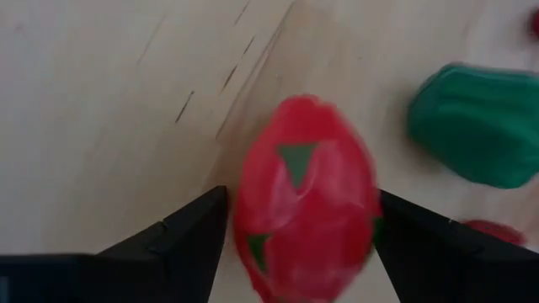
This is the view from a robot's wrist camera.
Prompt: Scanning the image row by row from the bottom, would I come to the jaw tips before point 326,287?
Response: No

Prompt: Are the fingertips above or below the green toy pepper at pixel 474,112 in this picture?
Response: Below

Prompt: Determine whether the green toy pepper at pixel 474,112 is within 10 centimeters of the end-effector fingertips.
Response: Yes

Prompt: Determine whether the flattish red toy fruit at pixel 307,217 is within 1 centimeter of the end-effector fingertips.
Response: No

